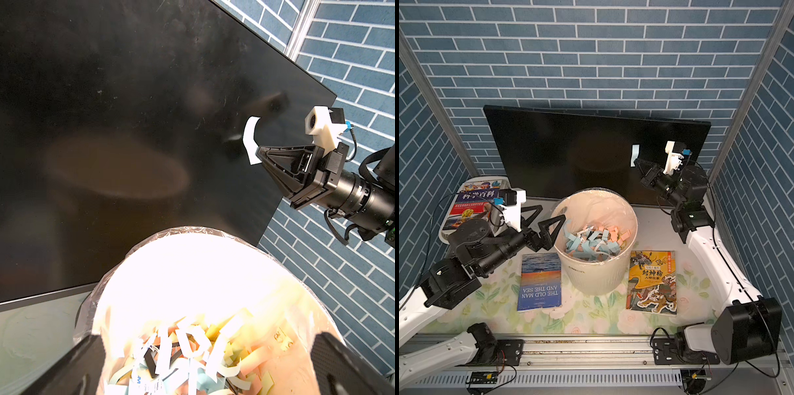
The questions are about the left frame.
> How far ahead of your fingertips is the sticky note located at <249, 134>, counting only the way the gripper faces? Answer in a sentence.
In the pointing direction, the distance still to close between the jaws and the sticky note located at <249, 134> is 29.1cm.
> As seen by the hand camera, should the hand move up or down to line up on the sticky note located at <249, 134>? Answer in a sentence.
To point straight at the sticky note located at <249, 134>, the robot's hand shifts in its camera picture up.
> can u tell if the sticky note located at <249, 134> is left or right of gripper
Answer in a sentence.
The sticky note located at <249, 134> lies to the gripper's right.
